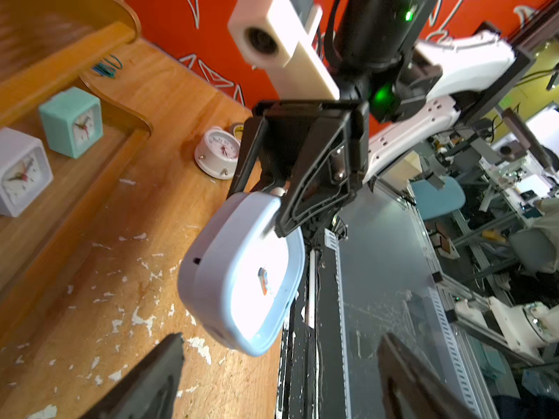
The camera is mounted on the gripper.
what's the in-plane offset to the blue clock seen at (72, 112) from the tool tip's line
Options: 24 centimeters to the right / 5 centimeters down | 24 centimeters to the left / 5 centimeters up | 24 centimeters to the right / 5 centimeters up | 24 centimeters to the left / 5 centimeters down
24 centimeters to the left / 5 centimeters up
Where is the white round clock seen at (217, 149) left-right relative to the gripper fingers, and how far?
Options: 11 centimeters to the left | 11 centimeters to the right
11 centimeters to the left
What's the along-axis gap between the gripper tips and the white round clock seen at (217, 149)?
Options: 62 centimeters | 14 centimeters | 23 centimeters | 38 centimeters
38 centimeters
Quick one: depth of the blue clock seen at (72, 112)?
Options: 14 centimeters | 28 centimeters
28 centimeters
